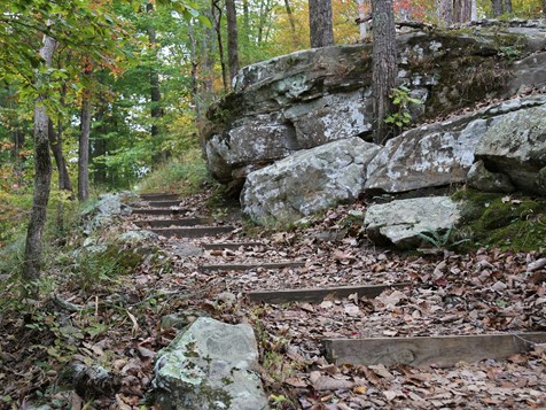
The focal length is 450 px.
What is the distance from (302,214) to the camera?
7.25 meters

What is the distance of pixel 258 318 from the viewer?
3.77 meters

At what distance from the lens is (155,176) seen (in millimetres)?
13774

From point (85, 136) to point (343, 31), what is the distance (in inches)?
663

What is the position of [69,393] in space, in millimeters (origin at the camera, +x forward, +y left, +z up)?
(2853, 1321, -1219)

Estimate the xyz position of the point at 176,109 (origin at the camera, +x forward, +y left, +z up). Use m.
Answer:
(16.85, 3.69, 3.62)

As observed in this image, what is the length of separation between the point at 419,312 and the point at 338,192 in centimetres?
320

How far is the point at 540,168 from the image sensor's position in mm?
4846

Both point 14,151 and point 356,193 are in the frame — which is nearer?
point 356,193

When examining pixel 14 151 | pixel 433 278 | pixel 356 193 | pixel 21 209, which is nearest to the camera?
pixel 433 278

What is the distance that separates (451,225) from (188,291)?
3.06 meters

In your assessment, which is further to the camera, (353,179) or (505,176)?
(353,179)

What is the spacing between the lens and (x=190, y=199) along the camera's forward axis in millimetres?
10326

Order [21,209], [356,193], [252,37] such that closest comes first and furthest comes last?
[356,193]
[21,209]
[252,37]

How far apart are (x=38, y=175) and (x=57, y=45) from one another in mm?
1996

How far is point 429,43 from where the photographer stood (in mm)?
8031

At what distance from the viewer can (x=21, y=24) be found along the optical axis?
11.8 feet

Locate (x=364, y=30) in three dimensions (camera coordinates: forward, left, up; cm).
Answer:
(1990, -397, 765)

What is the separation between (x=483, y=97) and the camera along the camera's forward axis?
7.48 meters

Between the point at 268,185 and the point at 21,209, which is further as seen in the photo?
the point at 21,209

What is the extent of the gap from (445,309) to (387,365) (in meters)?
1.11

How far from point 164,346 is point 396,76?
243 inches

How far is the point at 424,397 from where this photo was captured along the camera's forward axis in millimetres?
2953
